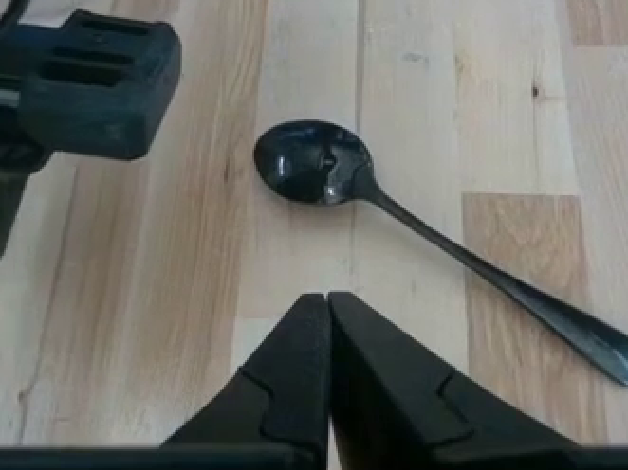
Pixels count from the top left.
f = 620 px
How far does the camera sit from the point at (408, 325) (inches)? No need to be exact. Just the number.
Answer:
9
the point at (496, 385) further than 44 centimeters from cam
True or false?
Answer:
false
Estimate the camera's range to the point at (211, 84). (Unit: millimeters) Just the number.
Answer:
278
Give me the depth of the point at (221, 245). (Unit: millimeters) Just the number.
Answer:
249
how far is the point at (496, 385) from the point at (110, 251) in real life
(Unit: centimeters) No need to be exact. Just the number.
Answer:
16
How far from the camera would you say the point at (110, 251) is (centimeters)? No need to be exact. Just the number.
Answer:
25
